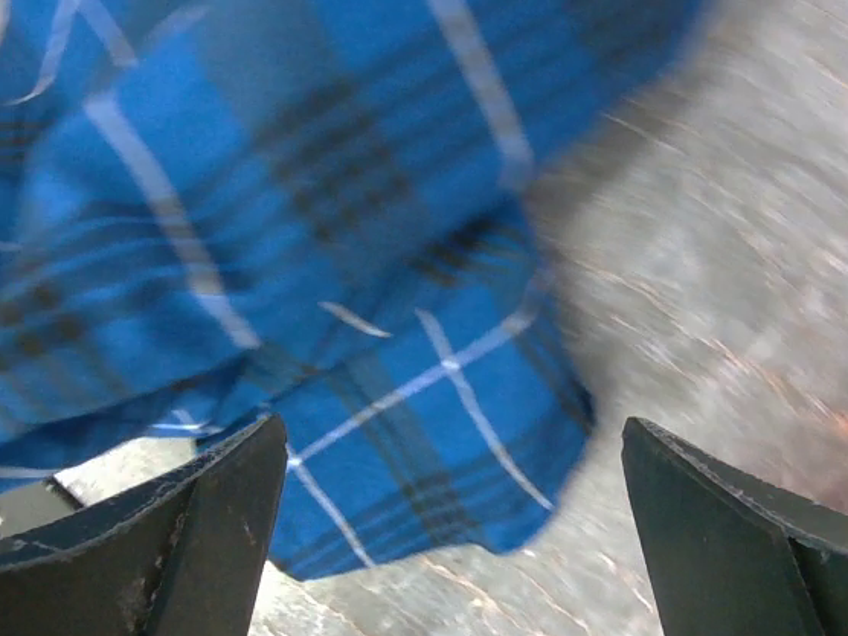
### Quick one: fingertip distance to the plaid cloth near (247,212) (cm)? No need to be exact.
approx. 9 cm

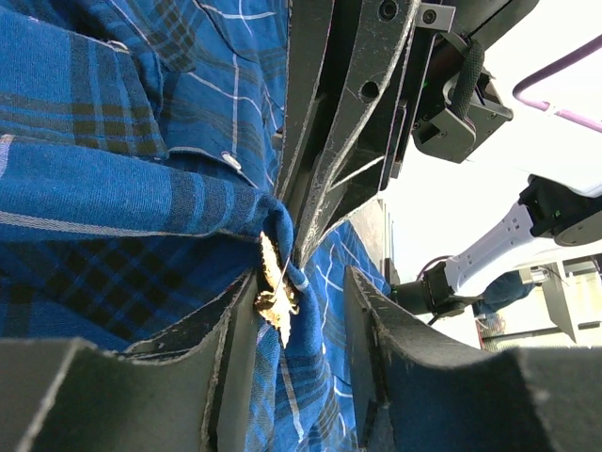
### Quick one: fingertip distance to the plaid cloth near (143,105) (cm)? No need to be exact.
approx. 12 cm

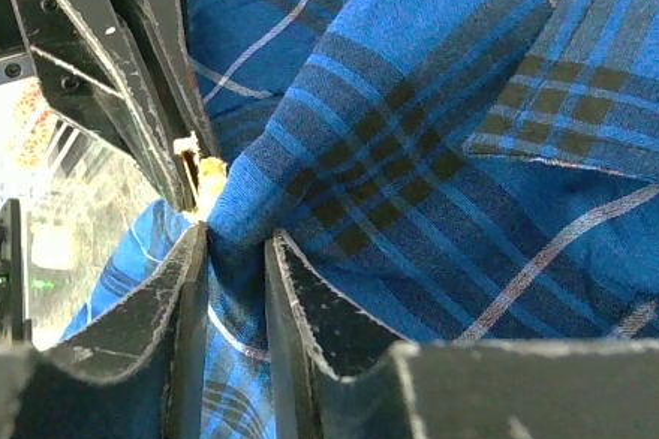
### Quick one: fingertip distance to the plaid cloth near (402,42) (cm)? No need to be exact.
approx. 7 cm

